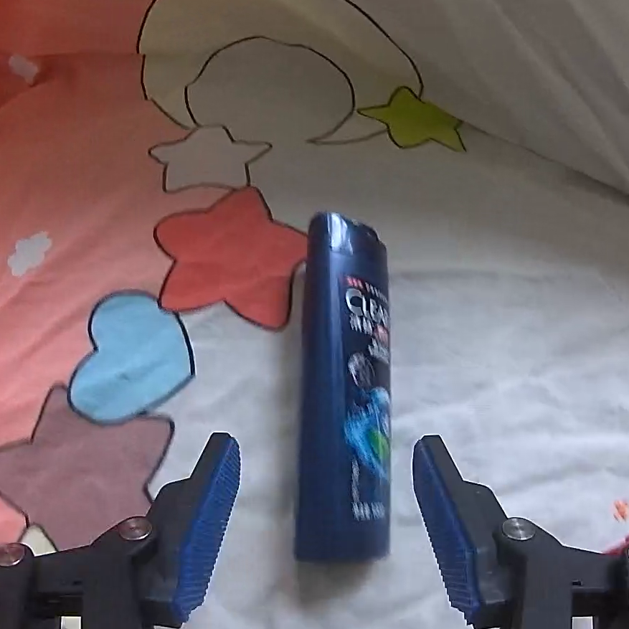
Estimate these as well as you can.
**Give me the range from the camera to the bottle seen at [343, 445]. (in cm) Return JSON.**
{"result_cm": 14.7}

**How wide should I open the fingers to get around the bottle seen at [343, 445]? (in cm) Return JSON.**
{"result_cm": 3.2}

